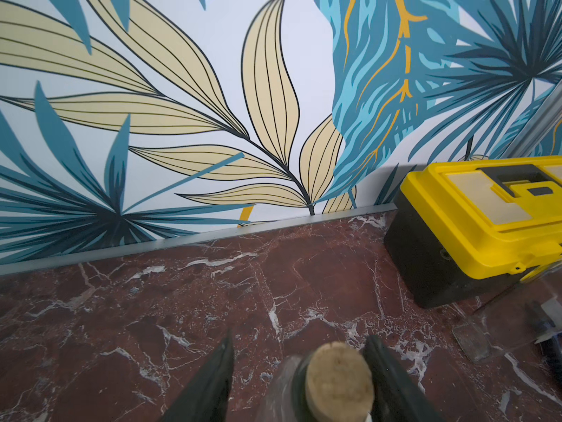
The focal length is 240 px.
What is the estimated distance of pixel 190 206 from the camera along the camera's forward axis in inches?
17.22

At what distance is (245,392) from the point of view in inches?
11.92

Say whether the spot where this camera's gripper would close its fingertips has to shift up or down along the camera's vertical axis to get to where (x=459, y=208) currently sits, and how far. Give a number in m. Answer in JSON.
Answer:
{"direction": "up", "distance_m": 0.054}

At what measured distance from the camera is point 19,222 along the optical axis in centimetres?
38.0

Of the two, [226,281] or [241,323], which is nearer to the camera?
[241,323]

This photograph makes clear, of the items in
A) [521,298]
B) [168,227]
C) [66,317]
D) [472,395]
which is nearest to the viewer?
[521,298]

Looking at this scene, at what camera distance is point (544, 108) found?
492mm

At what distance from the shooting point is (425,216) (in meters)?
0.333

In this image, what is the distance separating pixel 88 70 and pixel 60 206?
20.5cm

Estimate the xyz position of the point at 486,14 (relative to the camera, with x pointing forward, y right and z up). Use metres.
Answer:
(0.342, 0.321, 0.287)

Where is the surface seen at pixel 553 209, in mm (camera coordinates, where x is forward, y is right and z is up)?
(303, 384, 2)

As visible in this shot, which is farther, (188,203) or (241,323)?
(188,203)

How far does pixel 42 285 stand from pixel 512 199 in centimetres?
69.8

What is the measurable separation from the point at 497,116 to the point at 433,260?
1.331 feet

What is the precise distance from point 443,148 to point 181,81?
0.537 meters

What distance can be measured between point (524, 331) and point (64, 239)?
0.681 meters

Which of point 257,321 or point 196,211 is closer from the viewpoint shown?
point 257,321

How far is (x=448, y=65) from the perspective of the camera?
0.383m

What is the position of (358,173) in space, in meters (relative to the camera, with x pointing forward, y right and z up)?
(0.494, 0.168, 0.075)

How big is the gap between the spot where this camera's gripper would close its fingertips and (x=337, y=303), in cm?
31.6

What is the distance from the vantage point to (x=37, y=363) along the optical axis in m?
0.317

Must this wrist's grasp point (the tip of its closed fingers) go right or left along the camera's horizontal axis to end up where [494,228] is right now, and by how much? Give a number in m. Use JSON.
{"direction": "right", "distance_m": 0.252}

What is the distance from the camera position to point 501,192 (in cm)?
31.9

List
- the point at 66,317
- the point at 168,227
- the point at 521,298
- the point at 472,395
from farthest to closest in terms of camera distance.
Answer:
1. the point at 168,227
2. the point at 66,317
3. the point at 472,395
4. the point at 521,298

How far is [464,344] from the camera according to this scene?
0.346 metres

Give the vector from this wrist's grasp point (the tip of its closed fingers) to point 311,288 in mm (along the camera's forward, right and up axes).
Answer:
(304, 45, -74)

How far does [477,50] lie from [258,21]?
37.7cm
